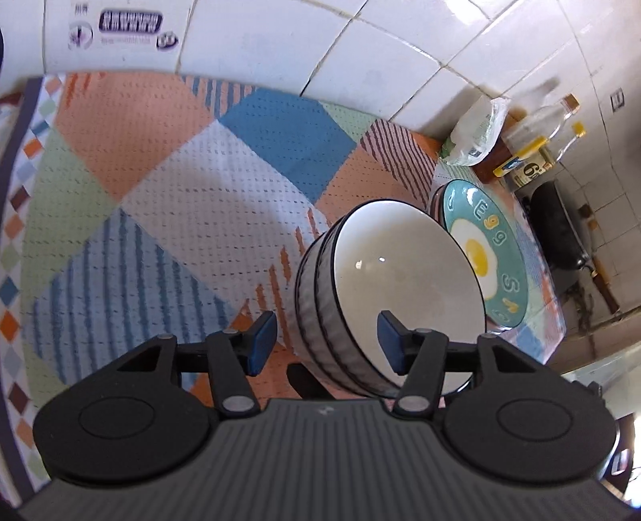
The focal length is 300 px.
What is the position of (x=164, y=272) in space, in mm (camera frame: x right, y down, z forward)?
(-111, 18, 188)

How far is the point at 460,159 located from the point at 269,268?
381 mm

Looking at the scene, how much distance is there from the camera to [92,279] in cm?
15.7

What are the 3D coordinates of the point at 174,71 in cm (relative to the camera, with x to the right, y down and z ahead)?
(-15.3, -18.0, 24.1)

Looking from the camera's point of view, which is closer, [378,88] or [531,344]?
[378,88]

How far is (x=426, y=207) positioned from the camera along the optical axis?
0.37 metres

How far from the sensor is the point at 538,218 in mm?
635

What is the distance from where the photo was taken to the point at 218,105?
0.857 feet

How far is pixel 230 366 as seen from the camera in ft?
0.25

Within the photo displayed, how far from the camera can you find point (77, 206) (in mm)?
165

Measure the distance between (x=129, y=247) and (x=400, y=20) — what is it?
0.34 metres

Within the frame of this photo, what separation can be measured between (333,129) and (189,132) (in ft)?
0.56

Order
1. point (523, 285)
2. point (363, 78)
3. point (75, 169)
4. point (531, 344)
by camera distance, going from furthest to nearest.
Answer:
1. point (531, 344)
2. point (523, 285)
3. point (363, 78)
4. point (75, 169)

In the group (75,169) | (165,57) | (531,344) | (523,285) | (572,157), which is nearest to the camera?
(75,169)

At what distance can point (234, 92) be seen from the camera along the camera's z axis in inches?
10.73

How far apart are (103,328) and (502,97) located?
23.26 inches

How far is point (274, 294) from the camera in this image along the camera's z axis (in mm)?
224

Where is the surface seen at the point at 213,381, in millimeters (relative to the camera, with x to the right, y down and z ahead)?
(-28, 35, 68)

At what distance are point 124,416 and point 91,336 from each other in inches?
5.70

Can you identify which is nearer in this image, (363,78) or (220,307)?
(220,307)

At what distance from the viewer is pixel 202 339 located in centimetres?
18.4

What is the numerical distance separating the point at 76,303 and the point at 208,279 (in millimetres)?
100

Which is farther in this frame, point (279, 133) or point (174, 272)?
point (279, 133)
